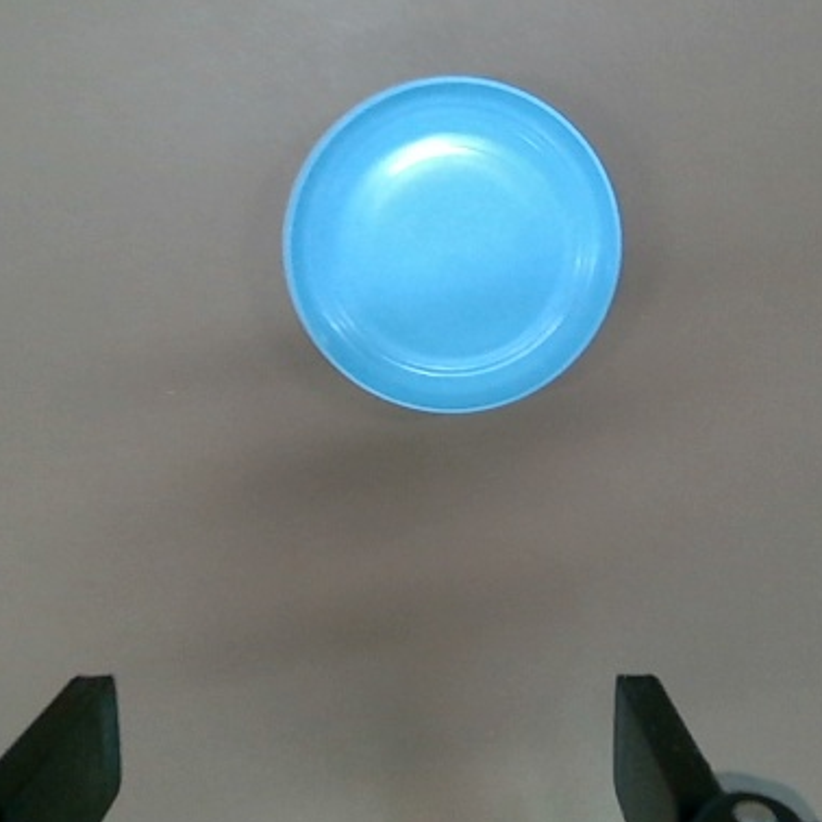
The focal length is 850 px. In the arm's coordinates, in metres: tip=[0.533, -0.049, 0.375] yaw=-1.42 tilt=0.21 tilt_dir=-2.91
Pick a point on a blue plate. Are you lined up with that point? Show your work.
Blue plate: at (451, 225)
Going straight down, the gripper lands at: (393, 301)
Offset right in the picture ≈ 0.036 m
Offset up in the picture ≈ 0.046 m
Picture right, in the arm's axes = (cos(yaw), sin(yaw)) = (cos(-1.42), sin(-1.42)) = (0.150, -0.989)
Picture up, in the arm's axes = (-sin(yaw), cos(yaw)) = (0.989, 0.150)
Move = offset right × picture right + offset up × picture up = 0.036 × (0.150, -0.989) + 0.046 × (0.989, 0.150) = (0.051, -0.029) m
New position = tip + move = (0.533, -0.049) + (0.051, -0.029) = (0.584, -0.078) m
Length of the move = √(0.051² + (-0.029)²) = 0.059 m
Lined up (within 0.02 m)? 0.059 ≥ 0.02, so no
